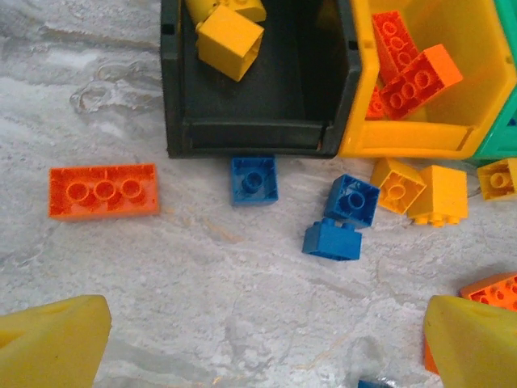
If you tore the picture into two strips with a vertical tear separating the red-orange lego at (99, 191) from the blue lego at (352, 200), which strip would the blue lego at (352, 200) be on, the right or left strip?
Right
Which way should the gripper move sideways to back away from the blue lego at (352, 200), right or left, from the camera's view?
Left
